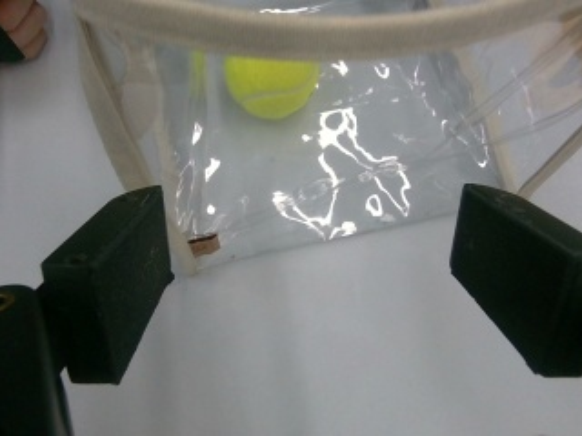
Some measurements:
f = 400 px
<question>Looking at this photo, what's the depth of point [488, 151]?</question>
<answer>11.9 in</answer>
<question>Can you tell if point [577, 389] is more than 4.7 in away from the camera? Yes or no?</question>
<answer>yes</answer>
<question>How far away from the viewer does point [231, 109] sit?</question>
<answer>12.2 in</answer>
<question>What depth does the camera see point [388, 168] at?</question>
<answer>11.7 in</answer>
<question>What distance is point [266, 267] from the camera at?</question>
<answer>10.9 in</answer>
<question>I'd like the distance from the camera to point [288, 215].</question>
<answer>11.3 in</answer>
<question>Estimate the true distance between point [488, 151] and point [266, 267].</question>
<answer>7.5 in</answer>
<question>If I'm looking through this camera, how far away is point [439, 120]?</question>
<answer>12.2 in</answer>
